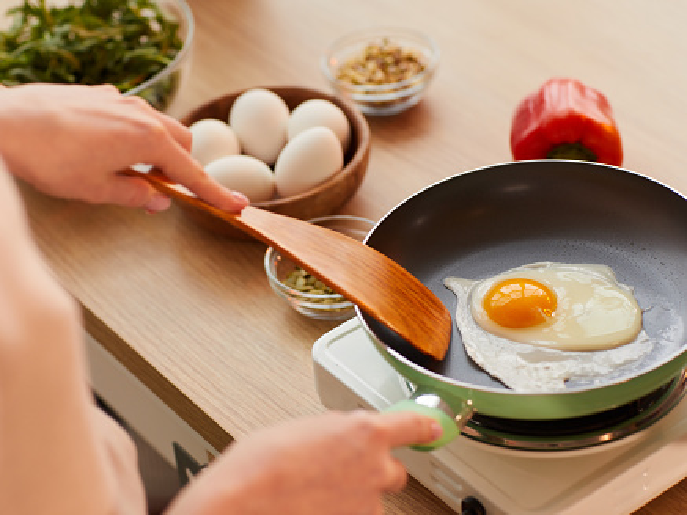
Q1. Tell me the distance between the camera and the wooden spatula near column 343, row 270.
A1. Along the camera's viewing axis, the wooden spatula near column 343, row 270 is 0.864 m out.

Q2. Tell me the distance between the camera and the fried egg near column 549, row 324.
A2. Along the camera's viewing axis, the fried egg near column 549, row 324 is 0.869 m out.

Q3. Tell me the distance between the camera and the red bell pepper near column 566, row 124.
A3. Along the camera's viewing axis, the red bell pepper near column 566, row 124 is 1.028 m out.

Q4. Tell me the distance between the camera and the glass bowl near column 382, row 68.
A4. Along the camera's viewing axis, the glass bowl near column 382, row 68 is 1.196 m out.

Q5. Tell me the distance between the camera and the wooden bowl near column 307, row 198.
A5. Along the camera's viewing axis, the wooden bowl near column 307, row 198 is 1.041 m out.

Q6. Tell me the distance between the camera and pixel column 301, row 369.
A6. Along the camera's viewing axis, pixel column 301, row 369 is 0.965 m out.

Q7. What depth would a depth sensor at the camera report for pixel column 557, row 69?
A7. From the lens, pixel column 557, row 69 is about 1.168 m away.

